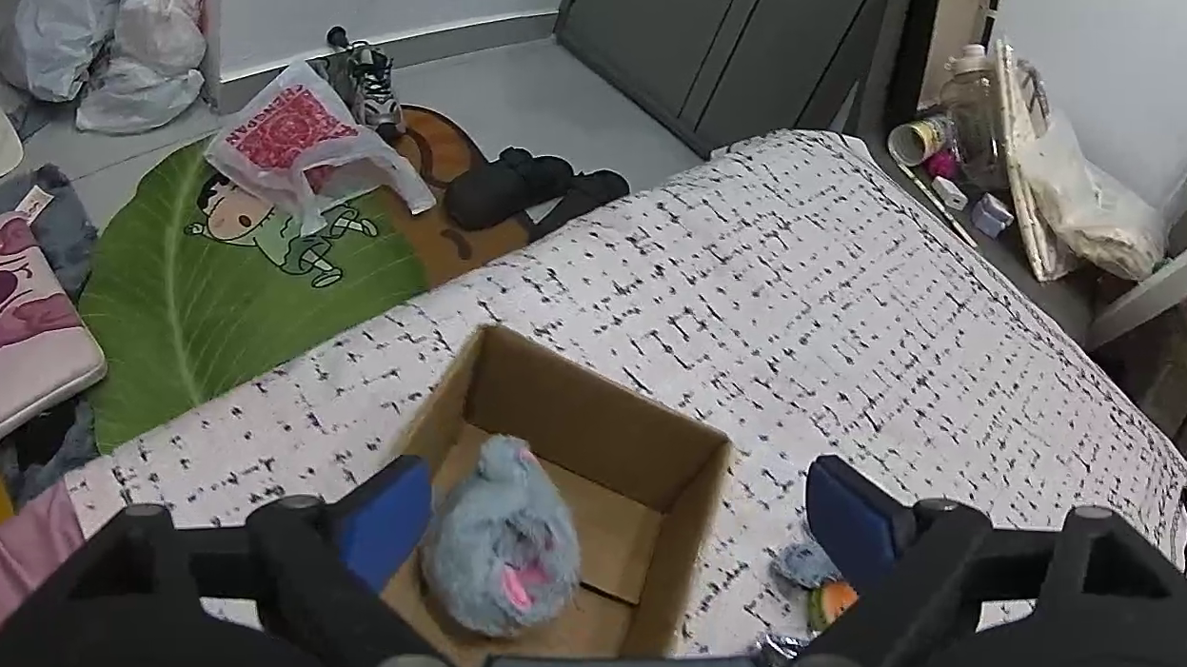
Is the grey plush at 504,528 narrow enough to fit between the fingers when they open to 4 cm?
[A] Yes
[B] No
[B] No
With respect to the grey plush at 504,528, what is the relative position of the cardboard box at 641,472 along the camera's left/right, up/down and forward/back axes?
[A] 7.0 cm to the left; 1.1 cm up; 7.5 cm forward
[B] 7.0 cm to the right; 1.1 cm up; 7.5 cm forward
[B] 7.0 cm to the right; 1.1 cm up; 7.5 cm forward
